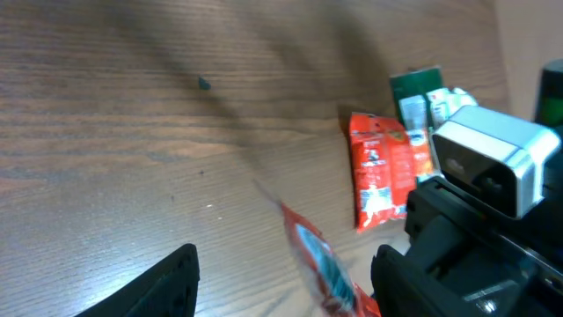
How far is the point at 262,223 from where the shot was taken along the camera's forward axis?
13.15 inches

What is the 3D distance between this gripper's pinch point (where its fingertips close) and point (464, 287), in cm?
9.9

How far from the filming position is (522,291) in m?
0.130

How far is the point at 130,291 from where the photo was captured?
2.53 inches

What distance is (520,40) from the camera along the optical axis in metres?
0.683

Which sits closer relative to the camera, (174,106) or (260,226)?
(174,106)

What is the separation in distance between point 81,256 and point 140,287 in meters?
0.231

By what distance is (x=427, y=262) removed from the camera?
5.97 inches

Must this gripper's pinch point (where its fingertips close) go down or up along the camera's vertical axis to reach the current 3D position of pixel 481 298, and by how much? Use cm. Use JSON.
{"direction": "down", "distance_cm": 3.1}

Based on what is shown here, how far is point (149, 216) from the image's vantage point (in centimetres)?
27.2

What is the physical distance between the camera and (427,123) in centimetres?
49.9

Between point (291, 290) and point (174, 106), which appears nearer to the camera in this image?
point (174, 106)

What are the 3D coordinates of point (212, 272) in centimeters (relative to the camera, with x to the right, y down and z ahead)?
(-7.5, 11.9, 29.9)

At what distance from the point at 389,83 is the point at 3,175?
0.487 meters

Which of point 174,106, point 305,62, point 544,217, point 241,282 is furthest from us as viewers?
point 305,62

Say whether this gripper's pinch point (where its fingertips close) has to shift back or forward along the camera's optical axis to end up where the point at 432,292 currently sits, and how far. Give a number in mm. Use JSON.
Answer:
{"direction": "back", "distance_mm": 32}

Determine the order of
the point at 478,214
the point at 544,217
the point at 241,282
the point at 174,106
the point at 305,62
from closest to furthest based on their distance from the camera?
the point at 544,217
the point at 478,214
the point at 174,106
the point at 241,282
the point at 305,62

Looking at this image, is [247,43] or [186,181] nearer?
[186,181]

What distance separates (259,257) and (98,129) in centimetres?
21.0

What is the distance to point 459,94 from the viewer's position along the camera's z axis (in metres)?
0.560

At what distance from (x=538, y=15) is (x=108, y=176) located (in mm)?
907

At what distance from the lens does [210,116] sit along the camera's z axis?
31.0 centimetres

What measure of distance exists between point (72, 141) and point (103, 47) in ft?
0.296

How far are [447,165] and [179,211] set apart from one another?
23.9 cm

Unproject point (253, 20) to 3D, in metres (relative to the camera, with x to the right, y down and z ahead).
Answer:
(-0.036, -0.168, 0.347)

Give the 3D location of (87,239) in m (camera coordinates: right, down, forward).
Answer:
(-0.170, 0.070, 0.244)

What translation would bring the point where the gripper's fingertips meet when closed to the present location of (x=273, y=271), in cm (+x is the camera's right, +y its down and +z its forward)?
(-1.2, 9.9, 24.2)
